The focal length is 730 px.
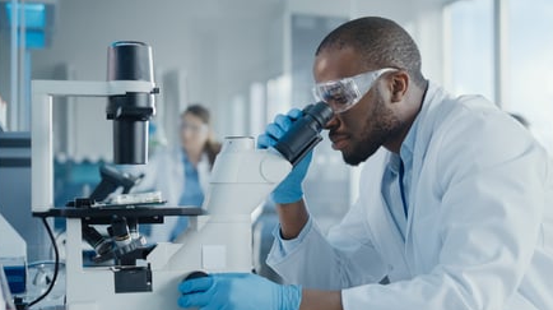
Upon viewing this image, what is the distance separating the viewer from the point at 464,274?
1159mm

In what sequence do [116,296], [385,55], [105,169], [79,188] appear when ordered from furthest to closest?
[79,188], [105,169], [385,55], [116,296]

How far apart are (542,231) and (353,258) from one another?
51 cm

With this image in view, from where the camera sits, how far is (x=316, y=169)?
6398 mm

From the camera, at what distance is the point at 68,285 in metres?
1.17

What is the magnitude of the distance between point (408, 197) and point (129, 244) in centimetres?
73

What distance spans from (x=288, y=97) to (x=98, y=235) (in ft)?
16.0

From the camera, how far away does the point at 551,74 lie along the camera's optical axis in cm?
524

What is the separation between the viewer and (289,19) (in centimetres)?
607

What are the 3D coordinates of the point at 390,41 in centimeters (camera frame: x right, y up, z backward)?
(25, 25, -161)

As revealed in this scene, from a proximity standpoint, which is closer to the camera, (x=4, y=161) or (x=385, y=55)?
(x=385, y=55)

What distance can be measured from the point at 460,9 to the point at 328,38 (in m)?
5.24

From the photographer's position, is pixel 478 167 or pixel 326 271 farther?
pixel 326 271

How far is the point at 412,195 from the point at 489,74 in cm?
477

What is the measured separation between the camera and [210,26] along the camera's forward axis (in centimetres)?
630

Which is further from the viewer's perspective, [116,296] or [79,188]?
[79,188]

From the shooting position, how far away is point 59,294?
1753 mm

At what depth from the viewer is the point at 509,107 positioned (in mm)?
5719

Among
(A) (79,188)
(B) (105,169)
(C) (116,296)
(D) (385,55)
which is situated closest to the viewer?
(C) (116,296)

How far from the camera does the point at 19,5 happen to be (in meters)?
4.07

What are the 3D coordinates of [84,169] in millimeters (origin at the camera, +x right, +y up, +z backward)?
(-1451, -109, -5661)

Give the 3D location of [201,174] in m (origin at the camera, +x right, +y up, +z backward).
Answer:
(-0.47, -0.12, -4.71)

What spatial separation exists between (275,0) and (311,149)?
5277 millimetres
